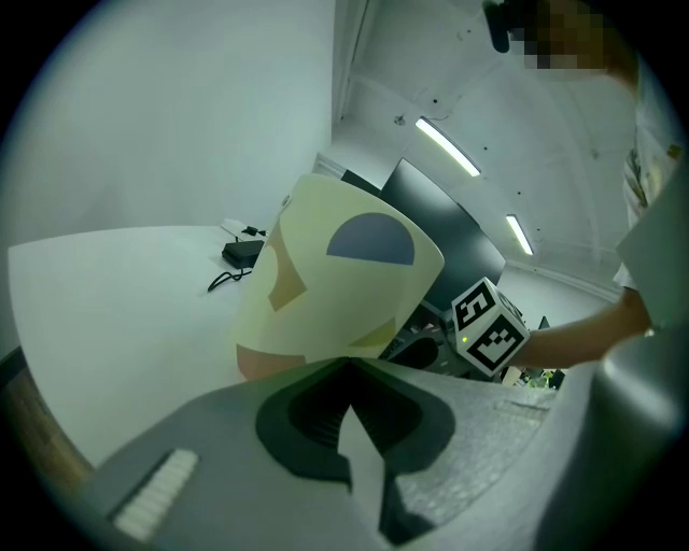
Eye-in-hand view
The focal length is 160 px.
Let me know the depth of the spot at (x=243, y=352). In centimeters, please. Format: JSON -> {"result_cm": 12.3}
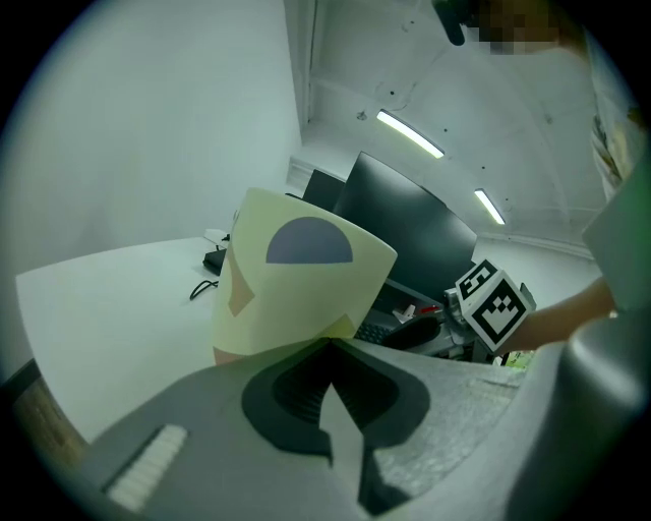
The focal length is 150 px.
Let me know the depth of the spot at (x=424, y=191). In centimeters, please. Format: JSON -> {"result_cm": 40.4}
